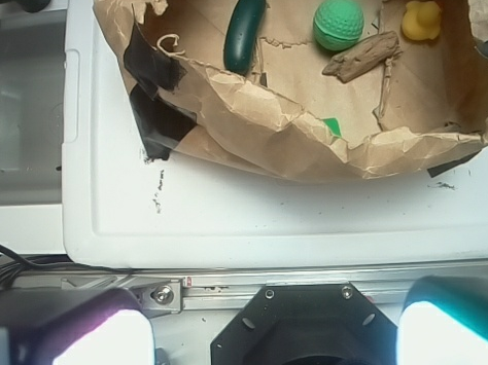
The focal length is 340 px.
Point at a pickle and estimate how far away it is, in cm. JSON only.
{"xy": [244, 30], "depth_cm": 27.0}
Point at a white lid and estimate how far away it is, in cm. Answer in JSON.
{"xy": [311, 216], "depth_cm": 28.2}
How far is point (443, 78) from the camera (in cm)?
28.1
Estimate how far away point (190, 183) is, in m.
0.285
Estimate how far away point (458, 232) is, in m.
0.278
